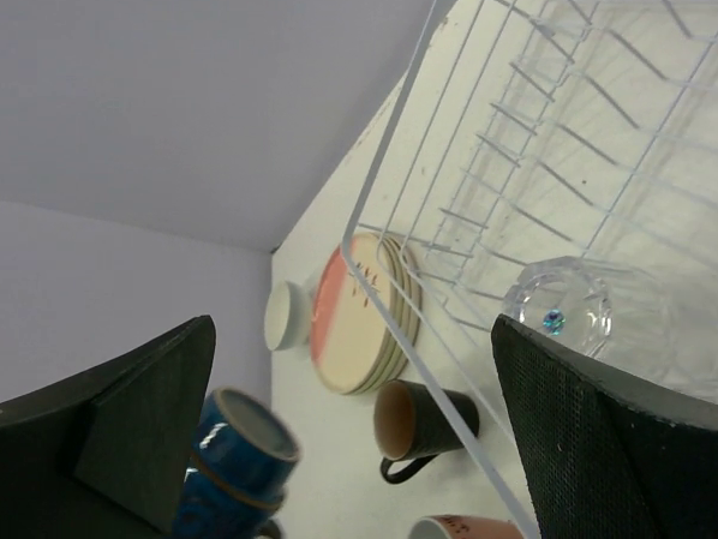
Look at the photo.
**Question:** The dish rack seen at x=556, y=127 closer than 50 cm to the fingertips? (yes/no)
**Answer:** yes

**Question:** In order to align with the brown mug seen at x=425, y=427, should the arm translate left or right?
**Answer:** right

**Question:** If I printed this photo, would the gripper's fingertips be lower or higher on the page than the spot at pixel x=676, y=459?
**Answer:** higher

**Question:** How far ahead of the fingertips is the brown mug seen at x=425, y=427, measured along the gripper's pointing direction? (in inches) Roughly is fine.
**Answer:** 2 in

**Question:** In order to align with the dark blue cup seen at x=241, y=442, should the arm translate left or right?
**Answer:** left

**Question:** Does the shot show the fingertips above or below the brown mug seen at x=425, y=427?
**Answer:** above

